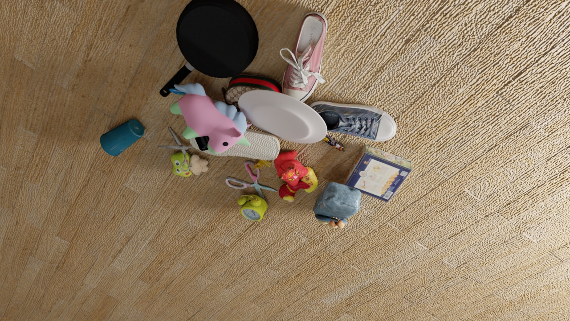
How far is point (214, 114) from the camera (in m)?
1.015
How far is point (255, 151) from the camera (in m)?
1.149
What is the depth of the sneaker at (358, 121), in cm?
104.5
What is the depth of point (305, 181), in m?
1.202
